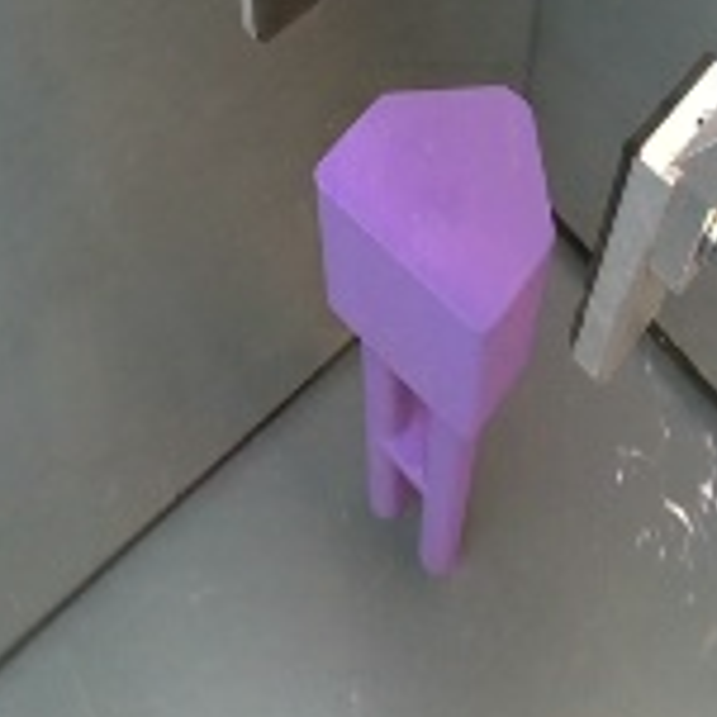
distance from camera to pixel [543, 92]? 348 millimeters
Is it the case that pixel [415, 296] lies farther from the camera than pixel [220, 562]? no
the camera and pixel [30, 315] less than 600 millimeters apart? yes
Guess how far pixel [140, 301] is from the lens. 283 millimeters
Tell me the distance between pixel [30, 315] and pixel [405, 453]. 138 millimeters
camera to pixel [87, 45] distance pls 262 millimeters
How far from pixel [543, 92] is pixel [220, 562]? 217 millimeters
